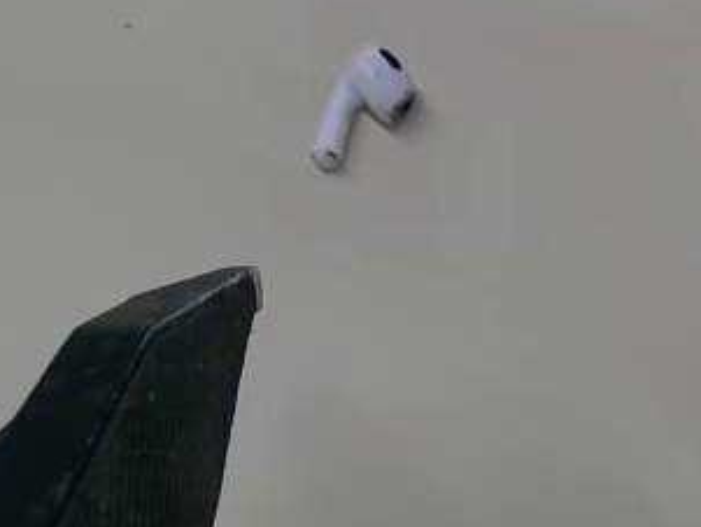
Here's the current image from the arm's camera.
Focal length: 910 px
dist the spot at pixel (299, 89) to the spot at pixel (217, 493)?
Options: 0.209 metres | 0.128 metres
0.128 metres

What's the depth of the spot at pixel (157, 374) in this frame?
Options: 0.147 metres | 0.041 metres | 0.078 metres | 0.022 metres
0.078 metres

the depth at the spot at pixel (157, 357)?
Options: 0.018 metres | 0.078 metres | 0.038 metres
0.078 metres

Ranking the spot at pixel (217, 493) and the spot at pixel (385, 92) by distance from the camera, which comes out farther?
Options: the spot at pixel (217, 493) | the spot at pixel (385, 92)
the spot at pixel (385, 92)

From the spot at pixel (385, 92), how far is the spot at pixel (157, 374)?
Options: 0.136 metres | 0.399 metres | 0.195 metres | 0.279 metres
0.136 metres

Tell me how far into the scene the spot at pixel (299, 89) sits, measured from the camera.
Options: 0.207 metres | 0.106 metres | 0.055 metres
0.207 metres

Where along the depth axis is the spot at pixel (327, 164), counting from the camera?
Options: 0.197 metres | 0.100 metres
0.197 metres

